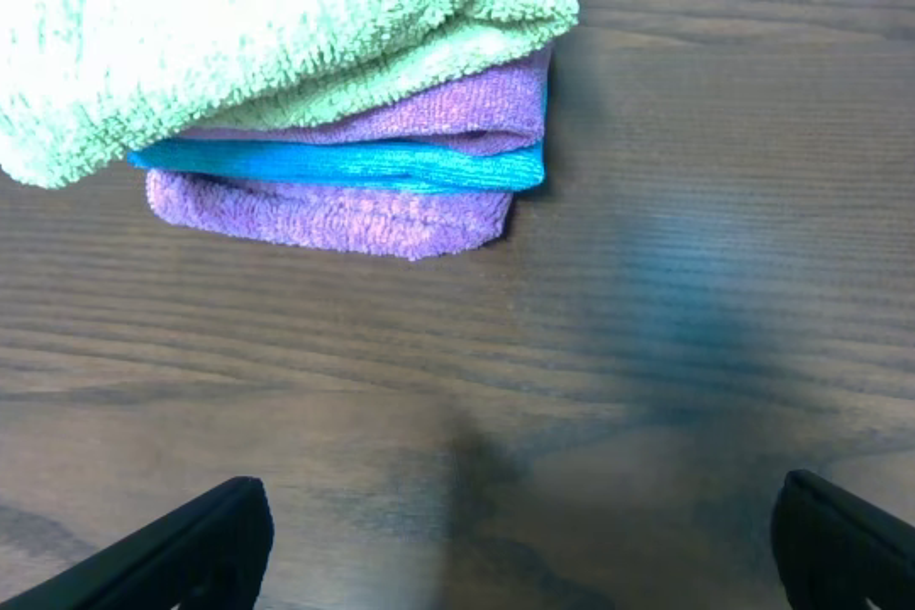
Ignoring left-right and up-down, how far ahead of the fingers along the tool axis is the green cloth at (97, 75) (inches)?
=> 3.1 inches
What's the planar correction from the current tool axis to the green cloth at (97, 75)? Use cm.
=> left 10.4 centimeters, then up 6.4 centimeters
